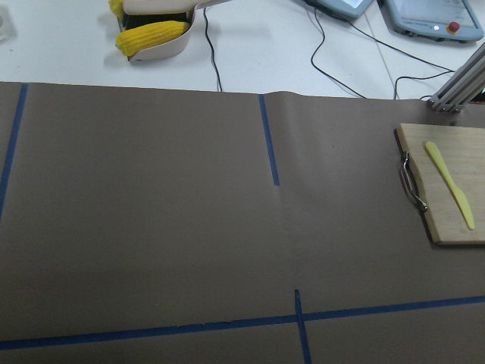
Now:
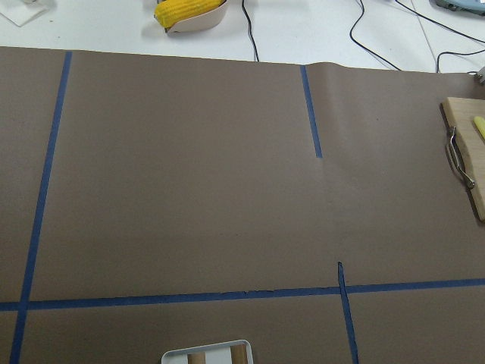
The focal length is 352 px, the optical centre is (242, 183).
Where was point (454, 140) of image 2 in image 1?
[407, 165]
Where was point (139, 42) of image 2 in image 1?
[101, 71]
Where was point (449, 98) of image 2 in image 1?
[402, 125]
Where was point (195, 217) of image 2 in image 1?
[152, 250]
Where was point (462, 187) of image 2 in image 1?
[416, 211]
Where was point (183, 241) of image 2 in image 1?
[139, 275]
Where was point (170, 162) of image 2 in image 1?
[128, 194]
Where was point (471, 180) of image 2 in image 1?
[424, 203]
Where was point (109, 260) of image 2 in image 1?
[62, 298]
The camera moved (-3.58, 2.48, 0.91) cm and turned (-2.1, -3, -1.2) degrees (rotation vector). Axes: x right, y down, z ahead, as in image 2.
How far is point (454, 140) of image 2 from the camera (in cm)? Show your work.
Same point in image 1: (407, 165)
Lens distortion: small
Without the rotation = (407, 165) rotated by (2.1, 3, 1.2) degrees = (431, 155)
Disparity in x = 431 - 454 = -23 px
Pixels from centre = 431 - 242 = 189 px
Depth = (focal length × move right - pixels from centre × move ahead) / disparity = (352 × (-3.58) - 189 × 0.91) / (-23) = (-1260.16 - 171.99) / (-23) = -1432.15 / (-23) = 62.3 cm
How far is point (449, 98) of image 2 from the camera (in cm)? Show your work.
Same point in image 1: (402, 125)
Lens distortion: small
Without the rotation = (402, 125) rotated by (2.1, 3, 1.2) degrees = (427, 114)
Disparity in x = 427 - 449 = -22 px
Pixels from centre = 427 - 242 = 185 px
Depth = (focal length × move right - pixels from centre × move ahead) / disparity = (352 × (-3.58) - 185 × 0.91) / (-22) = (-1260.16 - 168.35) / (-22) = -1428.51 / (-22) = 64.9 cm
